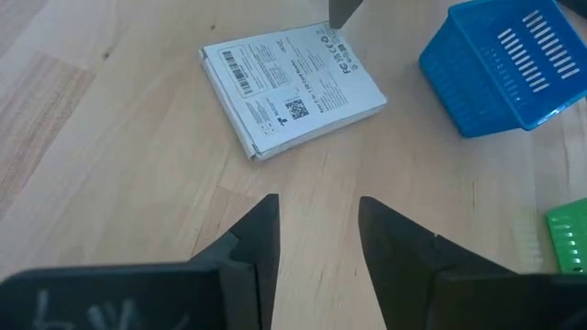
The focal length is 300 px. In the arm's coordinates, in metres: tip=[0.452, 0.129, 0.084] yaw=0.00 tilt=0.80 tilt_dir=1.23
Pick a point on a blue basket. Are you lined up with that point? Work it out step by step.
Blue basket: at (504, 63)
Spot straight below the gripper: (264, 242)
Offset right in the picture: about 0.256 m
Offset up in the picture: about 0.197 m
Picture right, in the arm's axes = (cos(yaw), sin(yaw)) = (cos(0.00), sin(0.00)) = (1.000, 0.000)
Picture up, in the arm's axes = (-sin(yaw), cos(yaw)) = (0.000, 1.000)
Move = offset right * picture right + offset up * picture up = 0.256 * (1.000, 0.000) + 0.197 * (0.000, 1.000) = (0.256, 0.197) m
Target = tip + move = (0.452, 0.129) + (0.256, 0.197) = (0.708, 0.326) m
Distance to move = sqrt(0.256^2 + 0.197^2) = 0.323 m
Lined up (within 0.02 m)? 0.323 >= 0.02, so no
